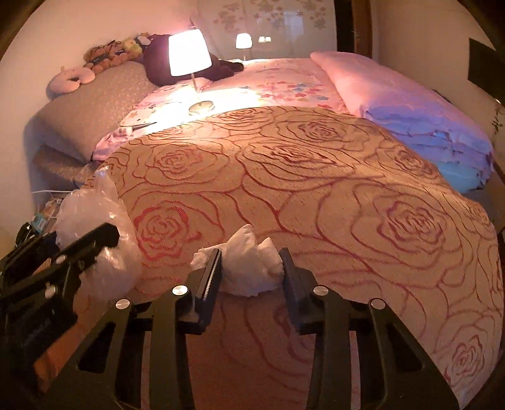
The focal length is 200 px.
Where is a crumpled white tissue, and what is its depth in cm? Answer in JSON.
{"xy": [249, 268], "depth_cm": 10.2}
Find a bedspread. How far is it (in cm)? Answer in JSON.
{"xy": [347, 205], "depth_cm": 15.2}
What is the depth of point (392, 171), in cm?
19.6
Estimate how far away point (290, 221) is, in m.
0.15
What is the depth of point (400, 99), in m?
0.40
